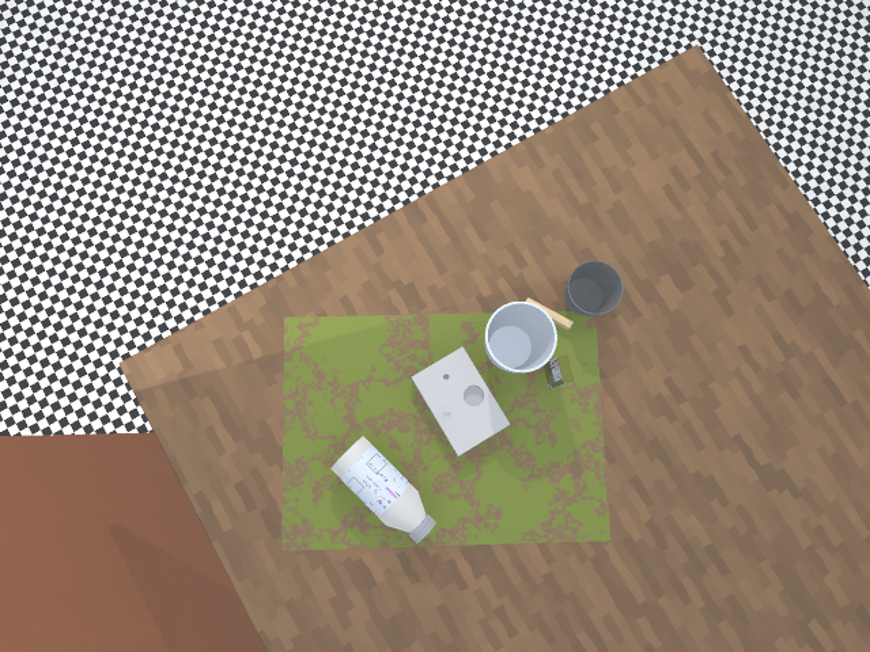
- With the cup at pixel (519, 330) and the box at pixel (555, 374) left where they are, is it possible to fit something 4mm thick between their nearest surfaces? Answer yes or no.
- Yes.
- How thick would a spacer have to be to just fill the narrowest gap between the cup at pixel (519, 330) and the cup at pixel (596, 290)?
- Approx. 41mm.
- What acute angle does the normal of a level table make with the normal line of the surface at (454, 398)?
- Approx. 0°.
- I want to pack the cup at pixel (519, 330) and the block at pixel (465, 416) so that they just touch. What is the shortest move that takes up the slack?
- Approx. 19mm.
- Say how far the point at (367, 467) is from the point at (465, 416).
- Approx. 124mm.
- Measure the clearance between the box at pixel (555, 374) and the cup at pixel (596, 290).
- Approx. 57mm.
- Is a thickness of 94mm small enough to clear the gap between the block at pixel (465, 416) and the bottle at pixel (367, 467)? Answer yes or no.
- No.
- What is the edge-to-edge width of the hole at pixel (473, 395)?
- Approx. 24mm.
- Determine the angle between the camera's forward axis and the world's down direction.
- Approx. 9°.
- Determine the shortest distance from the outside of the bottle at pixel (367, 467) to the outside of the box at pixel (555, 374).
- Approx. 192mm.
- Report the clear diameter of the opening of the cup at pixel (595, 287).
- Approx. 60mm.
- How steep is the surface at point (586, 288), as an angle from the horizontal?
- Approx. 1°.
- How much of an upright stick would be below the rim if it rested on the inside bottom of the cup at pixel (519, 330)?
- Approx. 86mm.
